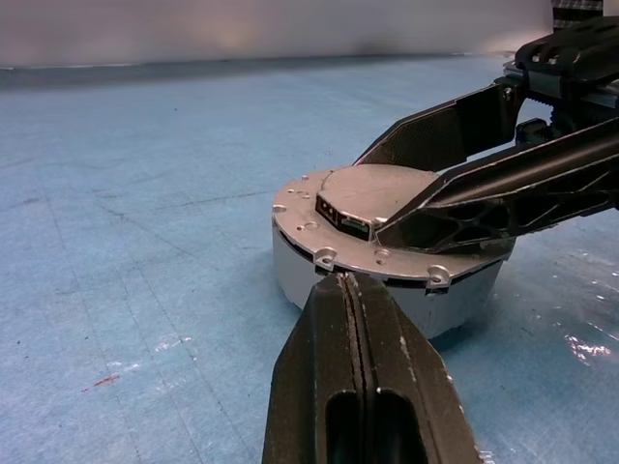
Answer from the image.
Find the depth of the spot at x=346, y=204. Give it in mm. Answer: 130 millimetres
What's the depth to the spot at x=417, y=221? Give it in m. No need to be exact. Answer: 0.12 metres
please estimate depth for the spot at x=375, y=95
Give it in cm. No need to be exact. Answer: 47 centimetres
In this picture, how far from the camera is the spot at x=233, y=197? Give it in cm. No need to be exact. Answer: 24 centimetres
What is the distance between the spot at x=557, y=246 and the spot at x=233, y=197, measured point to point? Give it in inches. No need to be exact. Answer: 7 inches
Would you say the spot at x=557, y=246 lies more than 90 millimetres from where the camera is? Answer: yes
